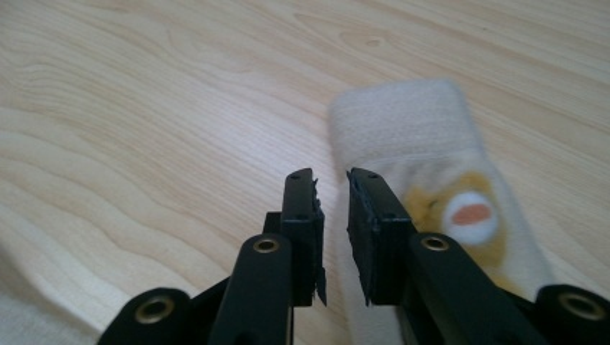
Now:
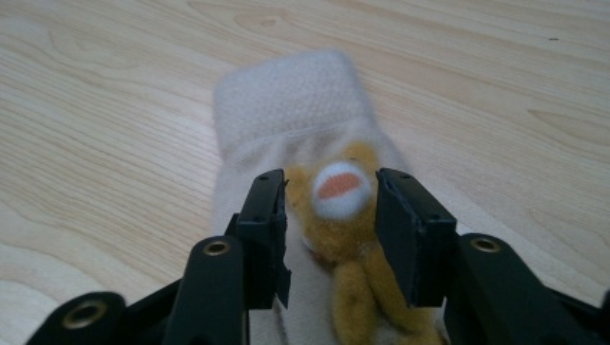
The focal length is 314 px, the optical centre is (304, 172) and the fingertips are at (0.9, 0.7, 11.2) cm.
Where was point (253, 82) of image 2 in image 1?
[375, 104]
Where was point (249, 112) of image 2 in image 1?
[373, 132]
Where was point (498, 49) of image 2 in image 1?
[601, 93]
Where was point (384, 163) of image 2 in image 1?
[495, 193]
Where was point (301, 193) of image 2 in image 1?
[424, 214]
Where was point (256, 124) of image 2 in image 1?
[380, 144]
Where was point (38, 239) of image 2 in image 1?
[167, 222]
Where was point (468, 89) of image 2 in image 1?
[569, 130]
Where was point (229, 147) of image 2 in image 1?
[352, 162]
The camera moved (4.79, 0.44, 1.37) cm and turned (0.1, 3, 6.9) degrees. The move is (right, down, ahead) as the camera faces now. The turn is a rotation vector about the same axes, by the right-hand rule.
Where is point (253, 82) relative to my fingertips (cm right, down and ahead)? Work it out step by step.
In image 1: (375, 104)
Lens distortion: small
Without the rotation = (375, 104) rotated by (-0.1, -3, -6.9) degrees = (349, 98)
Shift in x = 349 - 253 = 96 px
Pixels from centre = 349 - 304 = 45 px
Depth = (focal length * move right - pixels from centre * move ahead) / shift = (314 * 4.79 - 45 * 1.37) / 96 = (1504.06 - 61.65) / 96 = 1442.41 / 96 = 15.0 cm
Right of the camera = (x - centre x) * depth / focal length = (253 - 304) * 15.0 / 314 = -2.4 cm
Down from the camera = (y - centre y) * depth / focal length = (82 - 172) * 15.0 / 314 = -4.3 cm
Offset = (right, down, depth) - fingertips = (-2.4, -4.3, 15.0) - (0.9, 0.7, 11.2) = (-3.3, -5.0, 3.8) cm
Is that point where the fingertips would close? no
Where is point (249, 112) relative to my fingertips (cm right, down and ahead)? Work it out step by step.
In image 1: (373, 132)
Lens distortion: small
Without the rotation = (373, 132) rotated by (-0.1, -3, -6.9) degrees = (351, 126)
Shift in x = 351 - 249 = 102 px
Pixels from centre = 351 - 304 = 47 px
Depth = (focal length * move right - pixels from centre * move ahead) / shift = (314 * 4.79 - 47 * 1.37) / 102 = (1504.06 - 64.39) / 102 = 1439.67 / 102 = 14.1 cm
Right of the camera = (x - centre x) * depth / focal length = (249 - 304) * 14.1 / 314 = -2.5 cm
Down from the camera = (y - centre y) * depth / focal length = (112 - 172) * 14.1 / 314 = -2.7 cm
Offset = (right, down, depth) - fingertips = (-2.5, -2.7, 14.1) - (0.9, 0.7, 11.2) = (-3.4, -3.4, 2.9) cm
Is that point where the fingertips would close? no
